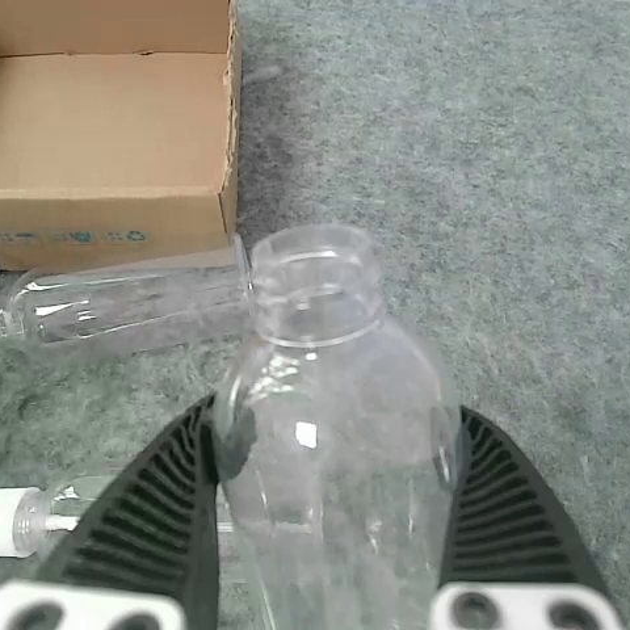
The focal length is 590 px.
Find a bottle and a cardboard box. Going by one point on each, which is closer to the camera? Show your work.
Bottle: at (152, 305), depth ~ 26.9 cm
Cardboard box: at (74, 121), depth ~ 32.9 cm
Compare the depths: 26.9 < 32.9
Closer: bottle
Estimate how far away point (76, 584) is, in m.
0.076
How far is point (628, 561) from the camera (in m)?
0.224
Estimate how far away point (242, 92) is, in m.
0.341
